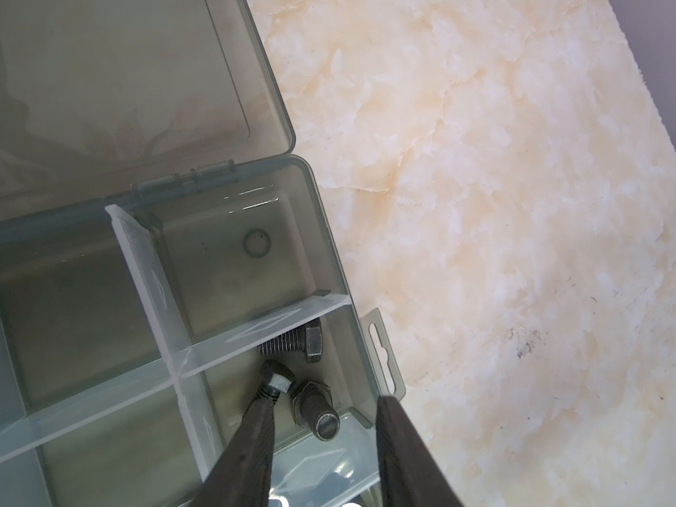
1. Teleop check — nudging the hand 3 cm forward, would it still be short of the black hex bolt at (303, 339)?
Yes
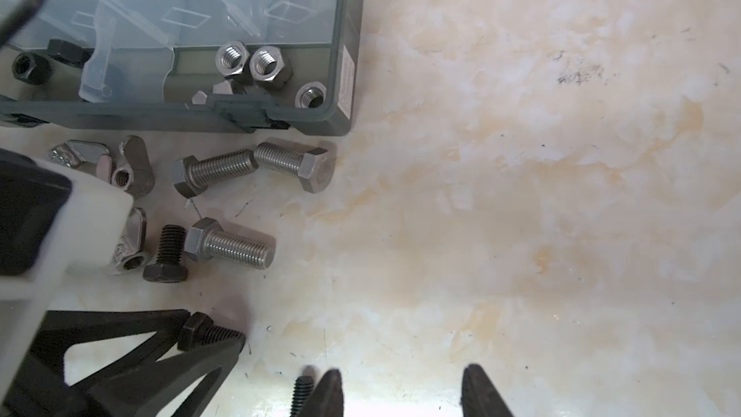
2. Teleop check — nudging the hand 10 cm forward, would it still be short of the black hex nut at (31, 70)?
Yes
